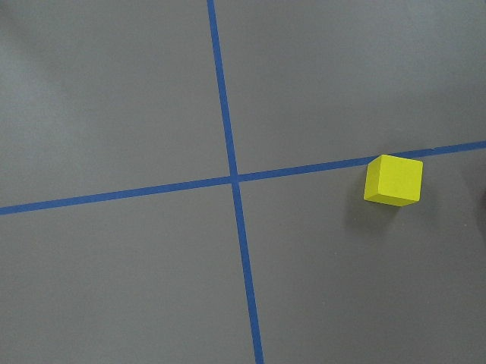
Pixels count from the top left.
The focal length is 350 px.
The real width of the yellow block @ (393, 177) is roughly 2.6 inches.
